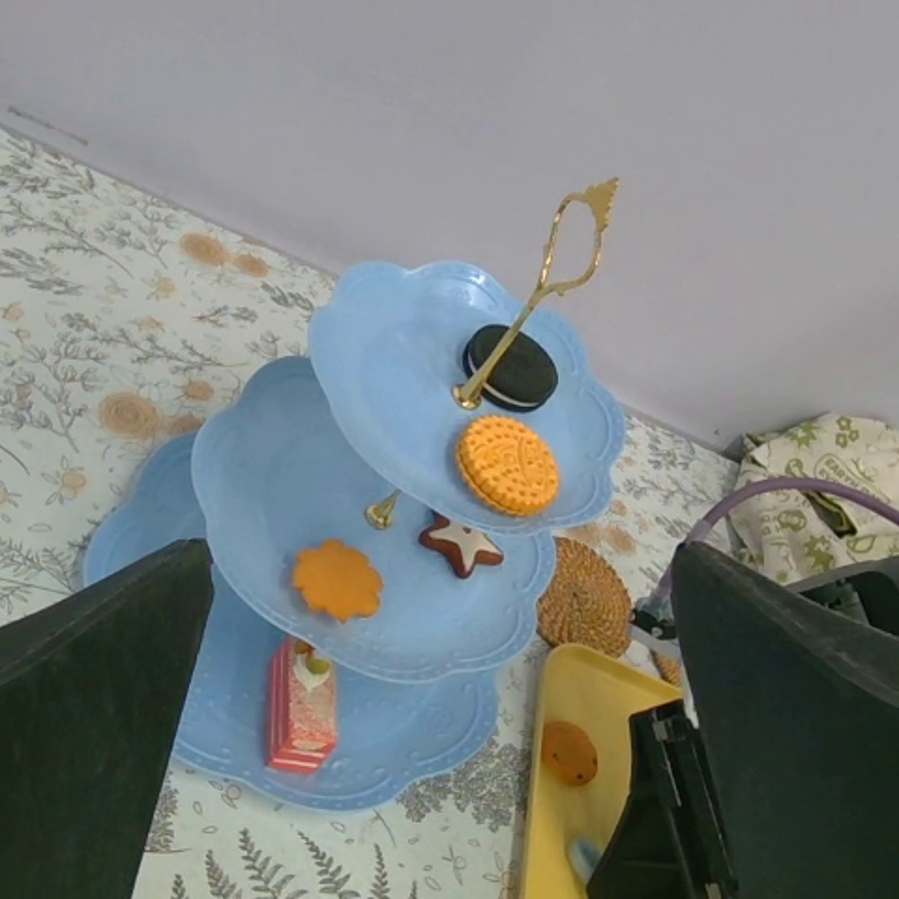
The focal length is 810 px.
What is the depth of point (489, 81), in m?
0.623
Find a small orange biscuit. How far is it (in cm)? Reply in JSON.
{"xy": [508, 469], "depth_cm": 33.7}
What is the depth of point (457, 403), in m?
0.362
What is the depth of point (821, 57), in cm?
59.8
